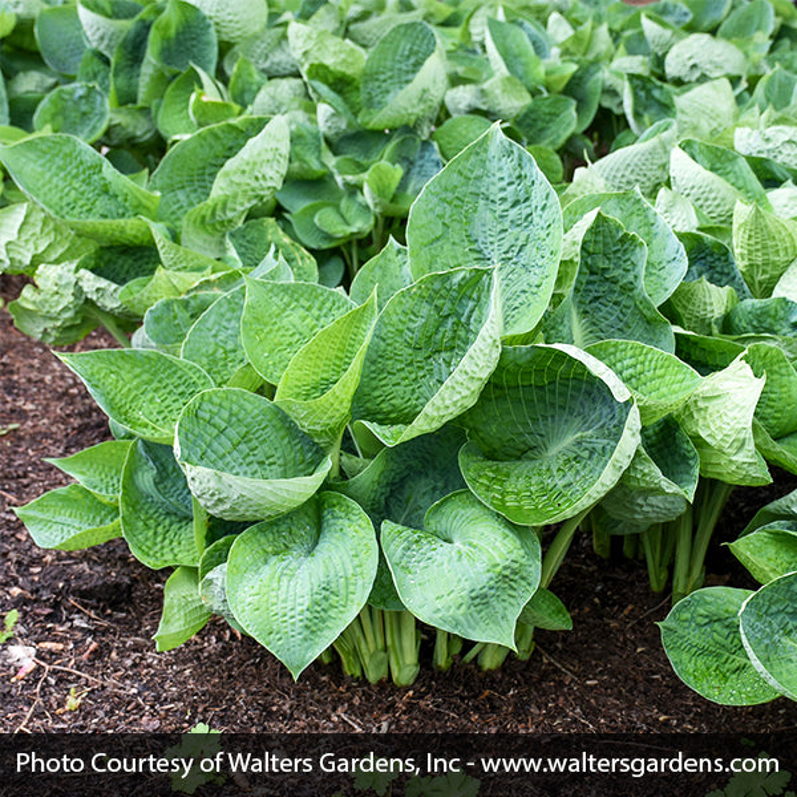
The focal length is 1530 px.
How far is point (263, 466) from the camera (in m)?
1.873
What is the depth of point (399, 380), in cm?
190.5
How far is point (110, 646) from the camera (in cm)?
226.8
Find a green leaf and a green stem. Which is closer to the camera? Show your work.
Green leaf: at (492, 225), depth ≈ 195.3 cm
Green stem: at (706, 529), depth ≈ 219.9 cm
Compare the depths: 195.3 < 219.9
Closer: green leaf
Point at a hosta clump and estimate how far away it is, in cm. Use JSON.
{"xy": [360, 441], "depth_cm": 197.3}
